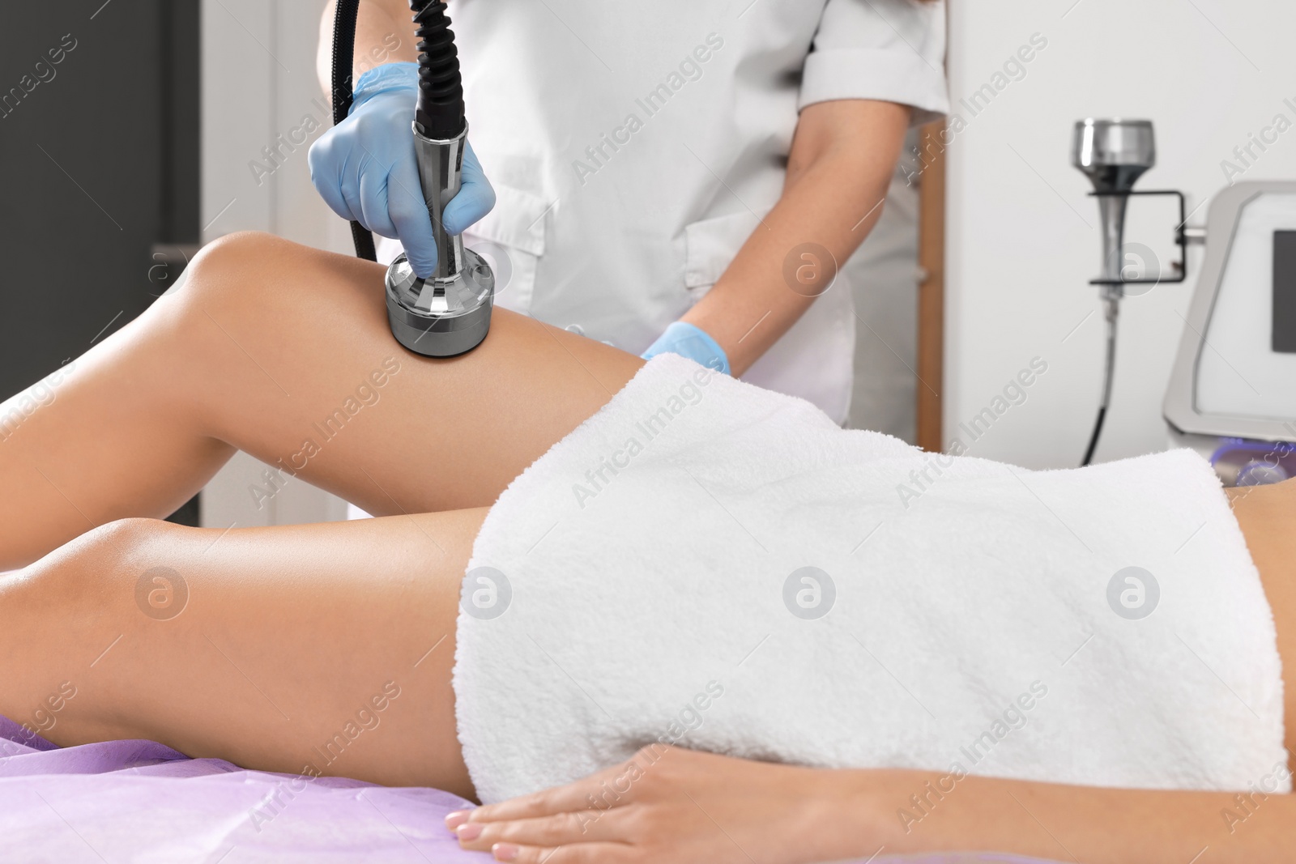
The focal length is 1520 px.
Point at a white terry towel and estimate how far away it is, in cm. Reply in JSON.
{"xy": [902, 608], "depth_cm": 89.5}
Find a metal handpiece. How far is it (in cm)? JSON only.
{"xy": [441, 193], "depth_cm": 101.6}
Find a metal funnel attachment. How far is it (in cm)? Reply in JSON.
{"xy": [1114, 175], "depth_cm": 147.1}
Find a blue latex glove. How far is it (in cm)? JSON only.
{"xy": [390, 168], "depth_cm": 104.1}
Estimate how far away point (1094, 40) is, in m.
1.808
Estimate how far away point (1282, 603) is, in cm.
91.2
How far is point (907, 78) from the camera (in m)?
1.395
